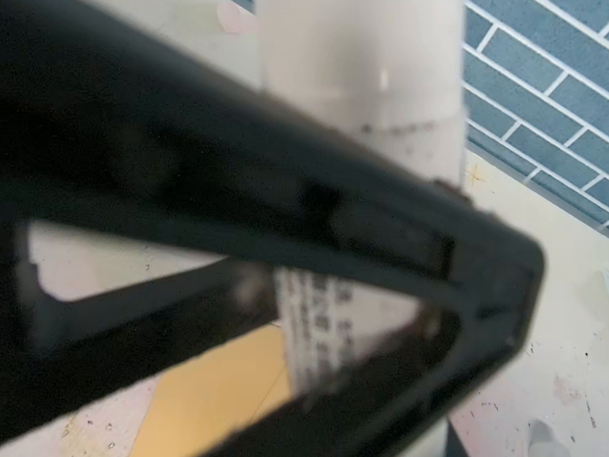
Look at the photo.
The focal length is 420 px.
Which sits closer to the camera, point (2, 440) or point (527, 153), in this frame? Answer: point (2, 440)
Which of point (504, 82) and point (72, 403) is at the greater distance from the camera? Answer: point (504, 82)
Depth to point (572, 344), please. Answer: ~41.0 centimeters
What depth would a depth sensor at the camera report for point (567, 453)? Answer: ~36.0 centimeters
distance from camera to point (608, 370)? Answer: ~40.6 centimeters
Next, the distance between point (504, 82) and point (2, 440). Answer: ~51.3 centimeters
